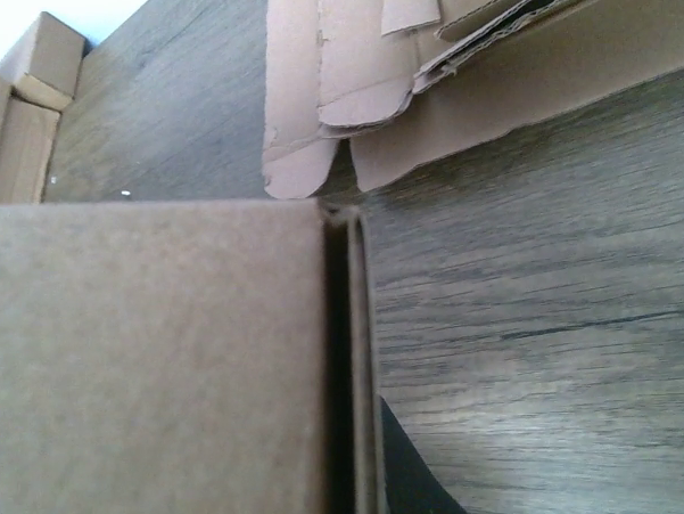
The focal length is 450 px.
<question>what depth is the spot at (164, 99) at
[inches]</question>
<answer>That's 15.4 inches.</answer>
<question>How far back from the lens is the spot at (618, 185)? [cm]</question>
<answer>It's about 16.2 centimeters away.</answer>
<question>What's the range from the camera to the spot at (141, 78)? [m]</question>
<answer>The camera is 0.431 meters from the spot at (141, 78).</answer>
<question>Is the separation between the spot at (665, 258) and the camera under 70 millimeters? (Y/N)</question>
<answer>N.</answer>
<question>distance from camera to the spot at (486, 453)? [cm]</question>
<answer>Estimated at 16.5 centimeters.</answer>
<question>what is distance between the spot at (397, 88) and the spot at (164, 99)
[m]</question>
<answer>Approximately 0.264 meters.</answer>
